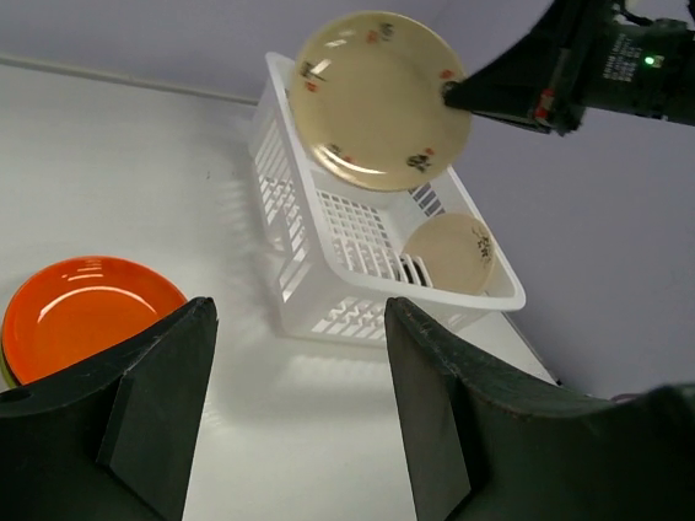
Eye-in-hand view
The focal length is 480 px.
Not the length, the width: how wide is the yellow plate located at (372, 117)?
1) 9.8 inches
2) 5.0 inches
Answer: 2) 5.0 inches
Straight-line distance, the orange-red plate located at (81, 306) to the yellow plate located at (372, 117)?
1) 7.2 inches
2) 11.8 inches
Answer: 2) 11.8 inches
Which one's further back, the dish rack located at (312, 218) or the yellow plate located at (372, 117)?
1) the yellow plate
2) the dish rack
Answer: 2) the dish rack
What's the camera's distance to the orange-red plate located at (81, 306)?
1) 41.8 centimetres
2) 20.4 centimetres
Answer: 1) 41.8 centimetres
